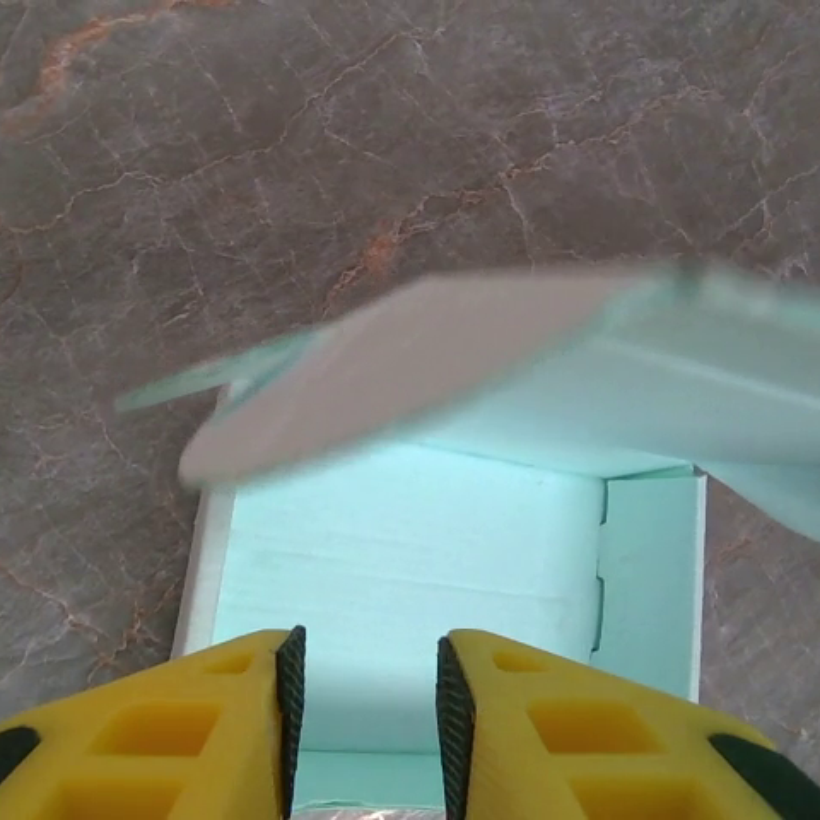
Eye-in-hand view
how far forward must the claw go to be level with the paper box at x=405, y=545 111 mm more.
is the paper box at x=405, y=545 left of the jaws No
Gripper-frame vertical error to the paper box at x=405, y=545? It's 64 mm down.
